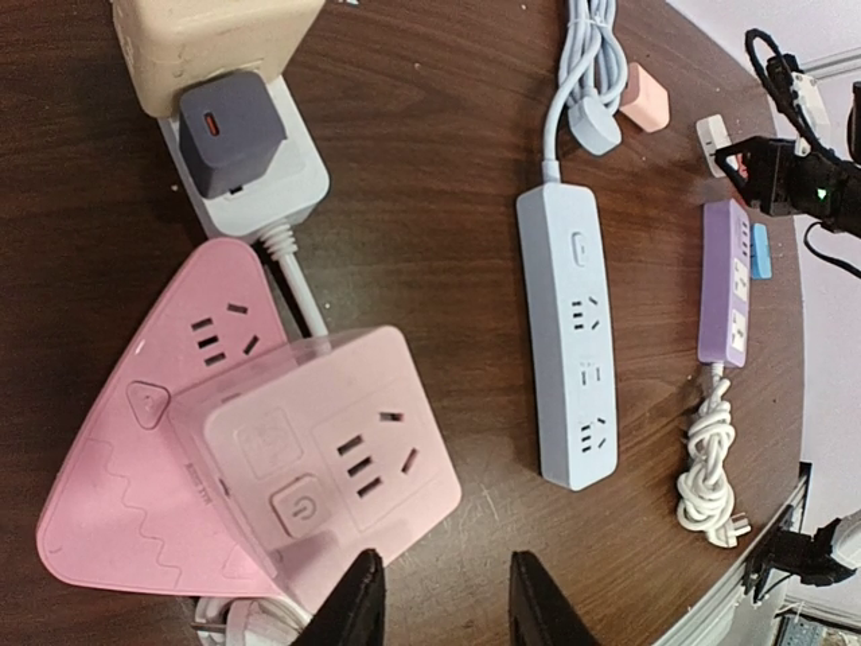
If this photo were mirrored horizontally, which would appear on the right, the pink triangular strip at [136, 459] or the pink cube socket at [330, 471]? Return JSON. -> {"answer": "the pink triangular strip"}
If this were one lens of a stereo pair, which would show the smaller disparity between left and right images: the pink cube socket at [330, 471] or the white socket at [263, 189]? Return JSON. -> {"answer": "the white socket"}
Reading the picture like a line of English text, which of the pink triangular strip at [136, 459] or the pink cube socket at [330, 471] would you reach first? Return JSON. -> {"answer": "the pink triangular strip"}
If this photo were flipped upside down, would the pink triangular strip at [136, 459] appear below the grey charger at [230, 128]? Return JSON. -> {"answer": "no"}
